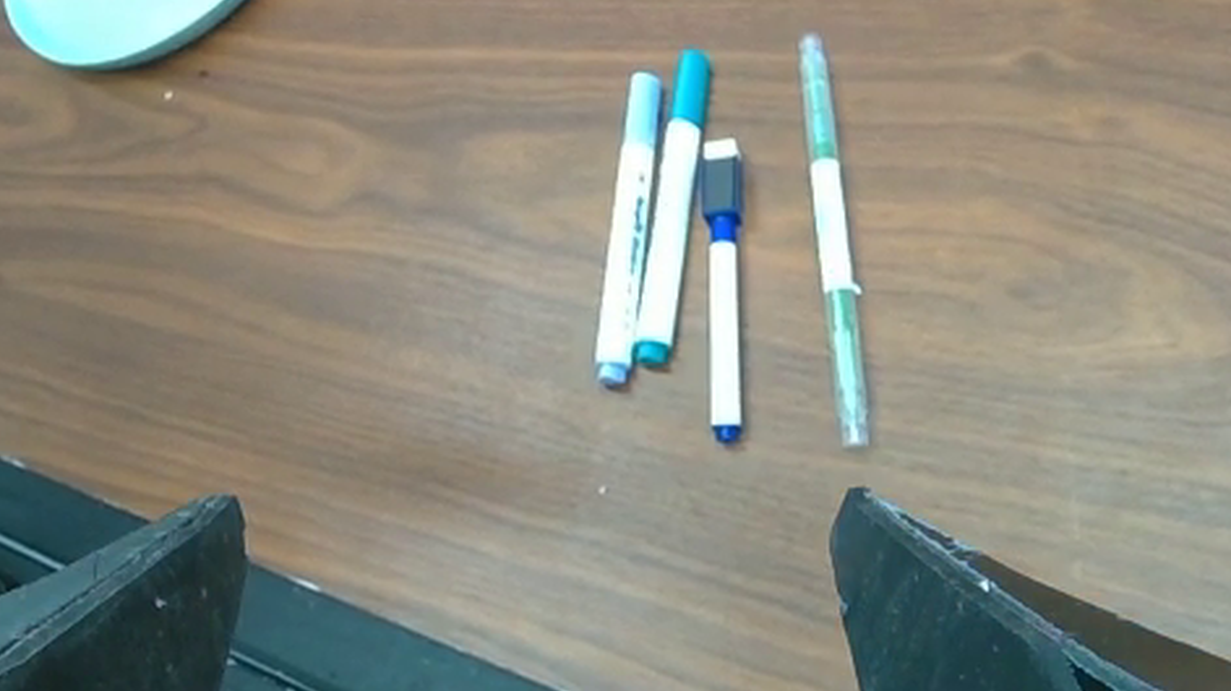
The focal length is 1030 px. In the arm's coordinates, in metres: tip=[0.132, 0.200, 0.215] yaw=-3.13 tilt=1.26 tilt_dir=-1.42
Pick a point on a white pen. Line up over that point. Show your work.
White pen: pixel (723, 303)
Where the gripper would land: (788, 660)
Error right in the picture ≈ -0.010 m
Error up in the picture ≈ 0.121 m
Picture right, in the arm's axes = (cos(yaw), sin(yaw)) = (cos(-3.13), sin(-3.13)) = (-1.000, -0.012)
Picture up, in the arm's axes = (-sin(yaw), cos(yaw)) = (0.012, -1.000)
Move = error right × picture right + error up × picture up = -0.010 × (-1.000, -0.012) + 0.121 × (0.012, -1.000) = (0.011, -0.121) m
New position = tip + move = (0.132, 0.200) + (0.011, -0.121) = (0.143, 0.079) m
Distance to move = √(0.011² + (-0.121)²) = 0.121 m
Lined up already (within 0.02 m)? 0.121 ≥ 0.02, so no
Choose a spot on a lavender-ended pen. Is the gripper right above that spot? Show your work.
Lavender-ended pen: pixel (627, 233)
Where the gripper would land: (788, 660)
Error right in the picture ≈ -0.044 m
Error up in the picture ≈ 0.156 m
Picture right, in the arm's axes = (cos(yaw), sin(yaw)) = (cos(-3.13), sin(-3.13)) = (-1.000, -0.012)
Picture up, in the arm's axes = (-sin(yaw), cos(yaw)) = (0.012, -1.000)
Move = error right × picture right + error up × picture up = -0.044 × (-1.000, -0.012) + 0.156 × (0.012, -1.000) = (0.046, -0.155) m
New position = tip + move = (0.132, 0.200) + (0.046, -0.155) = (0.178, 0.045) m
Distance to move = √(0.046² + (-0.155)²) = 0.162 m
Lined up (within 0.02 m)? 0.162 ≥ 0.02, so no
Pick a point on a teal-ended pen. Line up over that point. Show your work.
Teal-ended pen: pixel (671, 207)
Where the gripper would land: (788, 660)
Error right in the picture ≈ -0.026 m
Error up in the picture ≈ 0.162 m
Picture right, in the arm's axes = (cos(yaw), sin(yaw)) = (cos(-3.13), sin(-3.13)) = (-1.000, -0.012)
Picture up, in the arm's axes = (-sin(yaw), cos(yaw)) = (0.012, -1.000)
Move = error right × picture right + error up × picture up = -0.026 × (-1.000, -0.012) + 0.162 × (0.012, -1.000) = (0.028, -0.162) m
New position = tip + move = (0.132, 0.200) + (0.028, -0.162) = (0.160, 0.038) m
Distance to move = √(0.028² + (-0.162)²) = 0.164 m
Lined up already (within 0.02 m)? 0.164 ≥ 0.02, so no
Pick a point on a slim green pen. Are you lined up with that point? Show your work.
Slim green pen: pixel (833, 243)
Where the gripper would land: (788, 660)
Error right in the picture ≈ 0.030 m
Error up in the picture ≈ 0.136 m
Picture right, in the arm's axes = (cos(yaw), sin(yaw)) = (cos(-3.13), sin(-3.13)) = (-1.000, -0.012)
Picture up, in the arm's axes = (-sin(yaw), cos(yaw)) = (0.012, -1.000)
Move = error right × picture right + error up × picture up = 0.030 × (-1.000, -0.012) + 0.136 × (0.012, -1.000) = (-0.028, -0.136) m
New position = tip + move = (0.132, 0.200) + (-0.028, -0.136) = (0.104, 0.064) m
Distance to move = √((-0.028)² + (-0.136)²) = 0.139 m
Lined up (within 0.02 m)? 0.139 ≥ 0.02, so no
